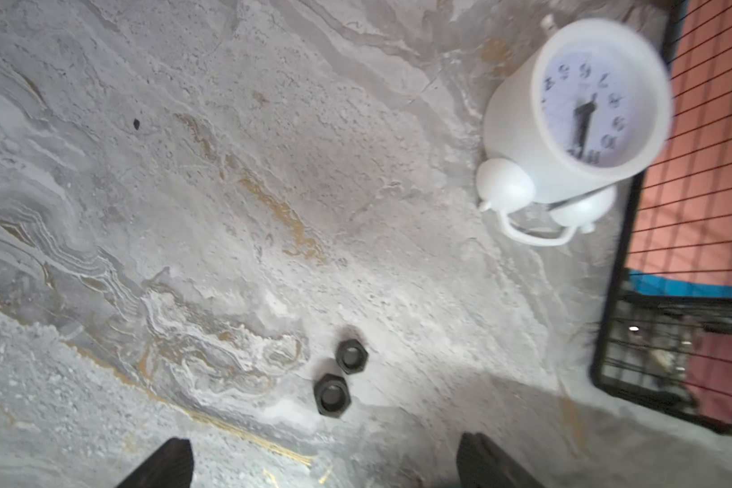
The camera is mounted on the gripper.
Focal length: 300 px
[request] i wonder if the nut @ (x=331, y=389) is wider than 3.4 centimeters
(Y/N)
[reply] N.
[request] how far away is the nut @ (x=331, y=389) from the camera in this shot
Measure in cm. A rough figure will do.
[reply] 18 centimeters.
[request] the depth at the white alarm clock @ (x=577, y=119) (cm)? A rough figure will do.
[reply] 18 centimeters.
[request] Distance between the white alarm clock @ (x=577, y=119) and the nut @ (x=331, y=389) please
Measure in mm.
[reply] 207 millimeters.
